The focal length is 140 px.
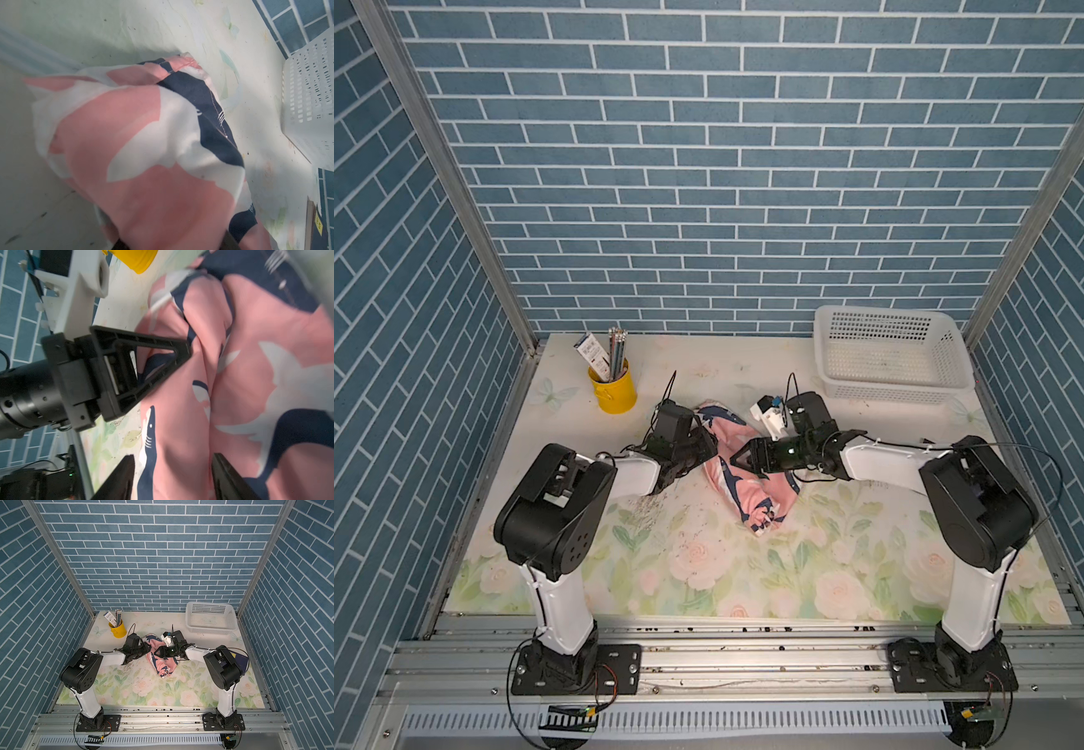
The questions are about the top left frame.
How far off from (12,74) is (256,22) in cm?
36.6

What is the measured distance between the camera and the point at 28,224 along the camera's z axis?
7.5cm

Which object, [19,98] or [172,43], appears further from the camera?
[172,43]

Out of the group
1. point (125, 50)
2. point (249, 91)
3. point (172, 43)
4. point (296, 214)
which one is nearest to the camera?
point (125, 50)

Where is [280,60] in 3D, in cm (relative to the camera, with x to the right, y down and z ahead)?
(28.6, -15.2, 34.0)

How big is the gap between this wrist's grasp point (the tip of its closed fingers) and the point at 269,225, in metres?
0.233

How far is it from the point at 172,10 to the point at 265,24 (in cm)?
28.6

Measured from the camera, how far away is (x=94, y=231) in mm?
89

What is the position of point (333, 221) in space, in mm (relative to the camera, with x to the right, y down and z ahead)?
(581, 314, 434)

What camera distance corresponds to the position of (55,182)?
8.3cm

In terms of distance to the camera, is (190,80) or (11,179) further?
(190,80)

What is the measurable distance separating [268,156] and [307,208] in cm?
26.2

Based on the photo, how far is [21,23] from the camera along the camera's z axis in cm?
8.5

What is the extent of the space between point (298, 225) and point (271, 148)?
203 mm

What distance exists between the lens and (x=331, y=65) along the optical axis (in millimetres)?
246

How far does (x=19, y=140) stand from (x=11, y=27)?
0.188ft

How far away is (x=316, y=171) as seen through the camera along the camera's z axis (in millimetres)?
452

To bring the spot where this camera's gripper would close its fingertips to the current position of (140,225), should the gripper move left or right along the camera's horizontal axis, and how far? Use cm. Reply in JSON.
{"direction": "left", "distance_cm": 1.8}

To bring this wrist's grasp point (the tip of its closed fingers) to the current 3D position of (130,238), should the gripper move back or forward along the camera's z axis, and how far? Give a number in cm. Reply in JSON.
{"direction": "back", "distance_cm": 2.8}

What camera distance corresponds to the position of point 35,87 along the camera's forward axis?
0.268ft

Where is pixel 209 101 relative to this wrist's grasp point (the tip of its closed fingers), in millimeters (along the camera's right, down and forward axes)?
(35, -76, 40)

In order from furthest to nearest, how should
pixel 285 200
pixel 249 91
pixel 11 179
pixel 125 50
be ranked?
pixel 285 200 → pixel 249 91 → pixel 125 50 → pixel 11 179

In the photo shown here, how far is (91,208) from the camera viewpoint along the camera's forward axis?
0.090m

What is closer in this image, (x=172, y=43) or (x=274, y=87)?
(x=172, y=43)

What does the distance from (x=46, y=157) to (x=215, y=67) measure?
186 millimetres

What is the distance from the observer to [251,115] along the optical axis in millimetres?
224

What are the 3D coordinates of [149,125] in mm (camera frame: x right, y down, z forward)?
(-10, 0, 80)
